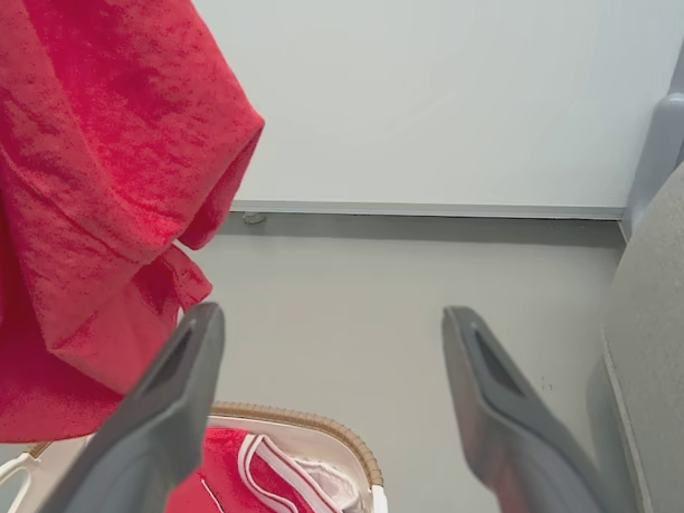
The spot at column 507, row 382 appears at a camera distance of 0.087 m.
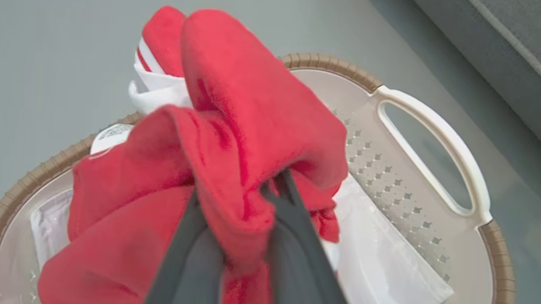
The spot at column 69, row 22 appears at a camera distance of 0.428 m.
